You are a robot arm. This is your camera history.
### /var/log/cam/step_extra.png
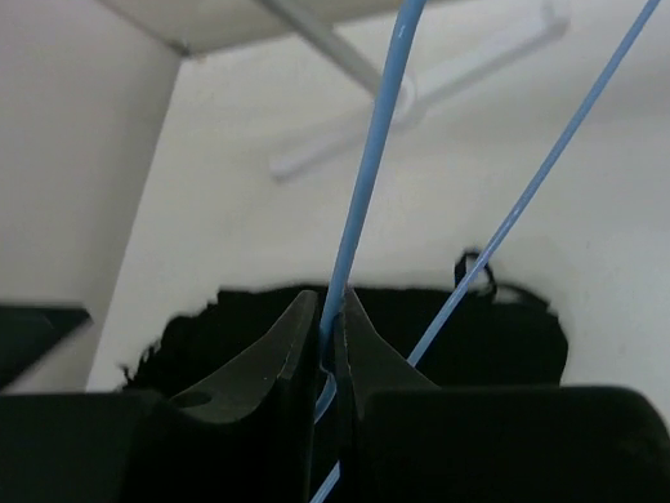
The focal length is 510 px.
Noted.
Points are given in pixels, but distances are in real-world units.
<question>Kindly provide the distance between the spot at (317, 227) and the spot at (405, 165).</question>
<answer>~0.125 m.</answer>
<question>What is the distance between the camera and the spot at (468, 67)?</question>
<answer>~0.508 m.</answer>
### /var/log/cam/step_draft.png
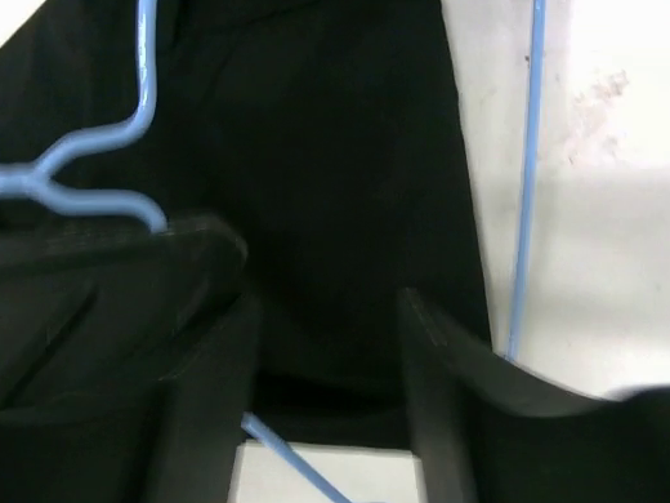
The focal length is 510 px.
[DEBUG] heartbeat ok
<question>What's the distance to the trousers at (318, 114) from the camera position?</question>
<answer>~0.207 m.</answer>
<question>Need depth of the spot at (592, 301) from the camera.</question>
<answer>~0.193 m.</answer>
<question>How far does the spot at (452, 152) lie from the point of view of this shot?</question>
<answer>~0.197 m.</answer>
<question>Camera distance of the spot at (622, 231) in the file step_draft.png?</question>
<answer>~0.181 m.</answer>
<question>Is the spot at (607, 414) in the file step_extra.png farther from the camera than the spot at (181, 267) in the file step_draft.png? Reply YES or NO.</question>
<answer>NO.</answer>
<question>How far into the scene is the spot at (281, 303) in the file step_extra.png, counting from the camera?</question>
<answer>~0.586 m.</answer>
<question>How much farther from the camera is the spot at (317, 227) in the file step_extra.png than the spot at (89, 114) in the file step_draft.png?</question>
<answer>0.318 m.</answer>
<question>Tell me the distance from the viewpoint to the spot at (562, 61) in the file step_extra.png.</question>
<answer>~0.459 m.</answer>
